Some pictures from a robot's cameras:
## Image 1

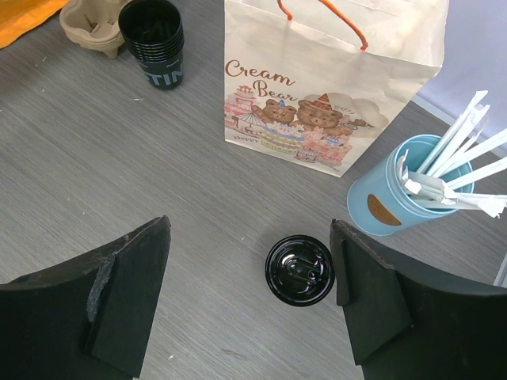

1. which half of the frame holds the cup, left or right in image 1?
Right.
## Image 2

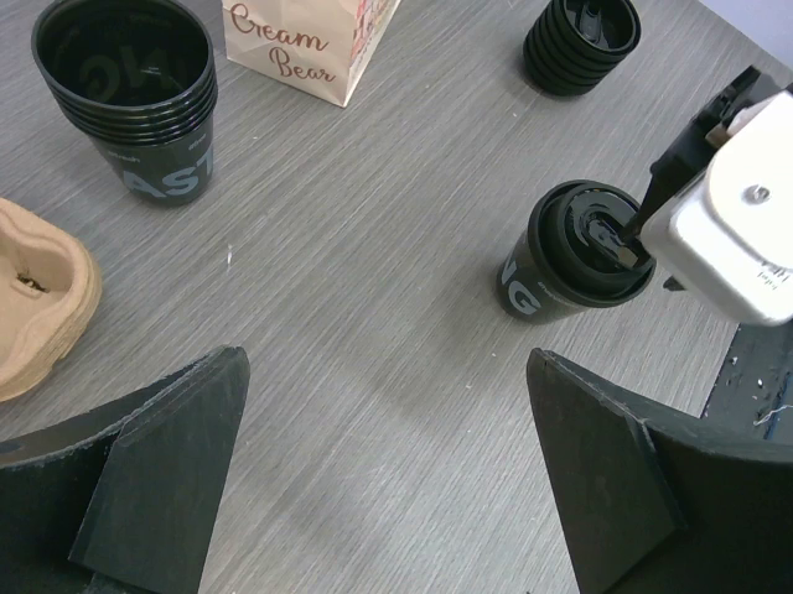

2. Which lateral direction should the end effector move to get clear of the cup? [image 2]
Right.
